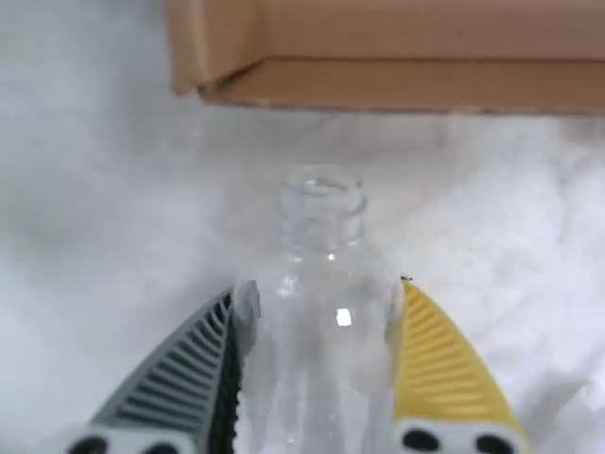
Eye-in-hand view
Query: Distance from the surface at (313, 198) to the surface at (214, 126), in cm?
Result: Around 3.6 cm.
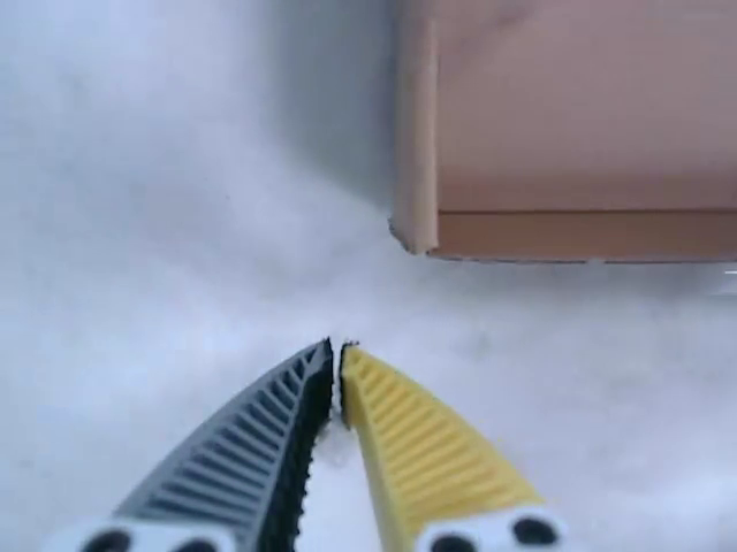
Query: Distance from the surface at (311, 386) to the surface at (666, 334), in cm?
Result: Around 12.0 cm.
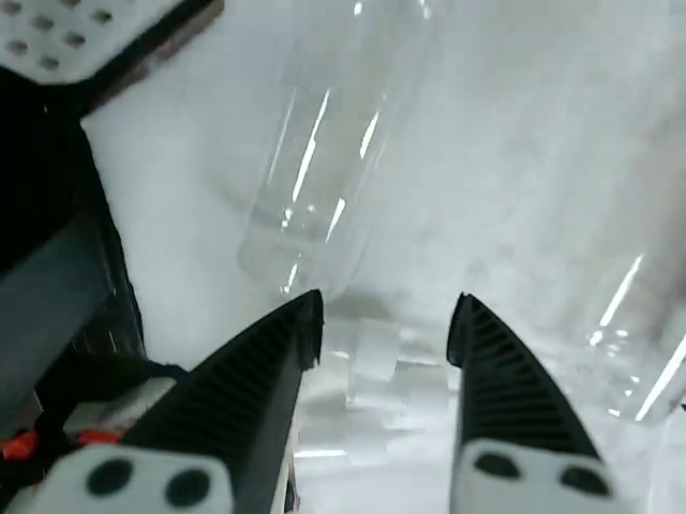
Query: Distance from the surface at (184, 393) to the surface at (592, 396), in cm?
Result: Around 18.8 cm.
